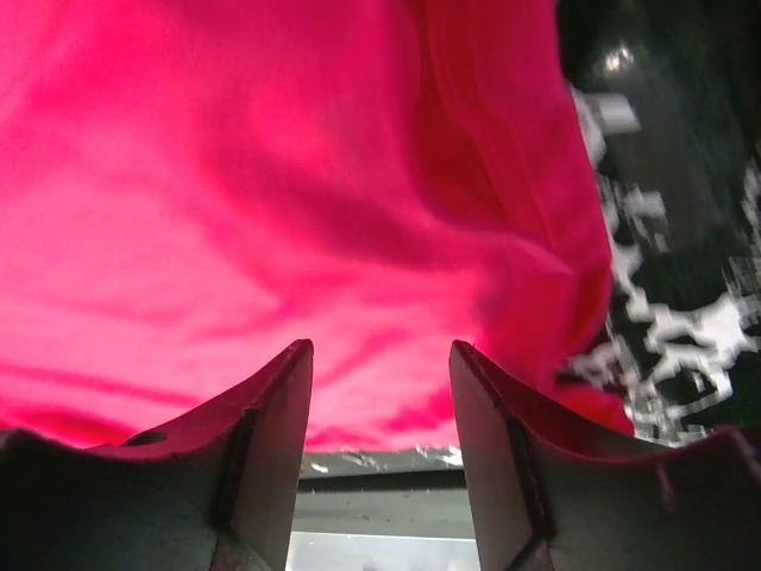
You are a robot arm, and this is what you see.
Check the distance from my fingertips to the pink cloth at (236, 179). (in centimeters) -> The fingertips are 6.7 centimeters from the pink cloth at (236, 179).
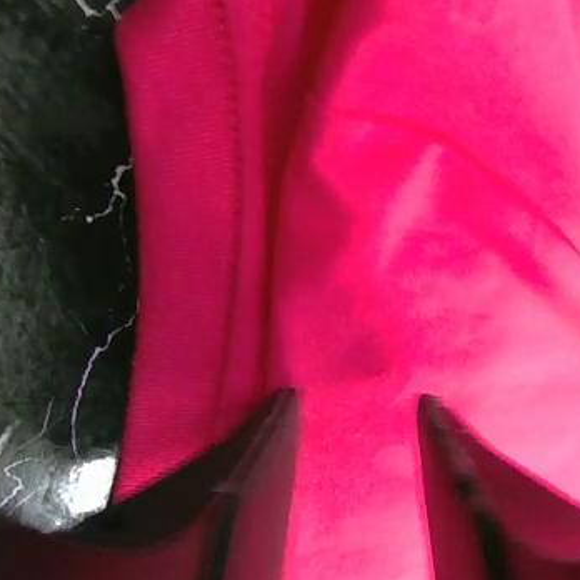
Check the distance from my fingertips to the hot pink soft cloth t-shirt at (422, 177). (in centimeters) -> The fingertips are 5.4 centimeters from the hot pink soft cloth t-shirt at (422, 177).
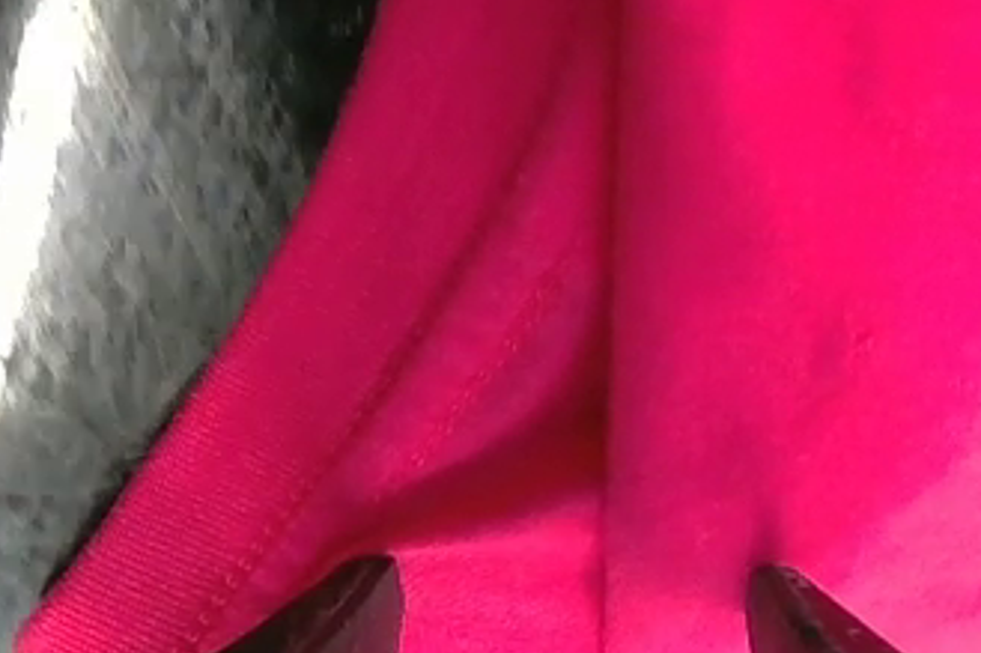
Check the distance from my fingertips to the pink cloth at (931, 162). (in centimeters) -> The fingertips are 6.7 centimeters from the pink cloth at (931, 162).
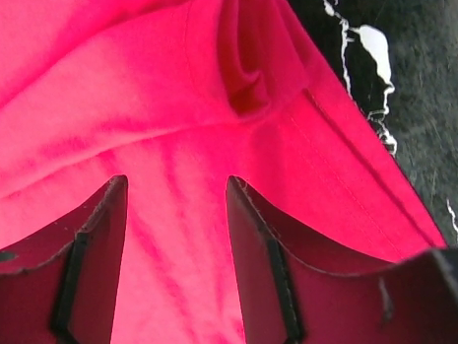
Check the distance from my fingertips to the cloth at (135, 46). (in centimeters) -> The fingertips are 7.2 centimeters from the cloth at (135, 46).
